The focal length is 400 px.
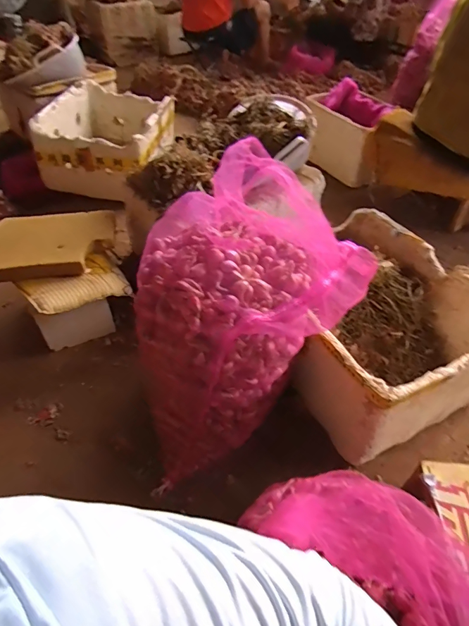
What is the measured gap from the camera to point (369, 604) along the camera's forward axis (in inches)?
10.78

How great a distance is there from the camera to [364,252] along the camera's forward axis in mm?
670

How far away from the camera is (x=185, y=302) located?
0.66 m

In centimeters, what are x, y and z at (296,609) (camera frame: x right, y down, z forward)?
(3.5, 16.8, 22.8)

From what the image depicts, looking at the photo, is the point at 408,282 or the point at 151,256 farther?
the point at 408,282

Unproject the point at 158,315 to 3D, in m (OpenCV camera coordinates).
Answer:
(-0.130, 0.004, 0.680)

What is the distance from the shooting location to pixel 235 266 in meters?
0.69

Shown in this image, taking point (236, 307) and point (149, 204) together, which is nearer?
point (236, 307)

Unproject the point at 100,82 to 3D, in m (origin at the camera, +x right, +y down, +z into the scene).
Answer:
(-0.619, -1.061, 1.822)

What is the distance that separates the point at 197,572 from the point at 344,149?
1776 millimetres

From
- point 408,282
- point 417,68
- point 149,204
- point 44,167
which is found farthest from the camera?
point 417,68

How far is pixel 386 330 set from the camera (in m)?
1.01

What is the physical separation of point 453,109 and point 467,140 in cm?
11.5

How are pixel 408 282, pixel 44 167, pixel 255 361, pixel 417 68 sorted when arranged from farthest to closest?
pixel 417 68
pixel 44 167
pixel 408 282
pixel 255 361

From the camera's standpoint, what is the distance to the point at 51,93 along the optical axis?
163.9 centimetres

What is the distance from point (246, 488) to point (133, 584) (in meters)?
0.83

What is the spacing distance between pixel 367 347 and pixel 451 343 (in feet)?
0.71

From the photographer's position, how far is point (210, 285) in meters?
0.69

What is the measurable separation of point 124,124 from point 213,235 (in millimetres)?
1498

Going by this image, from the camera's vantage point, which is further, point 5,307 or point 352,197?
point 352,197

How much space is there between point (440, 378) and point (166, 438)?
60.0 cm

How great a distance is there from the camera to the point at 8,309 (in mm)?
1295

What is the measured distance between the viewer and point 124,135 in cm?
199.2
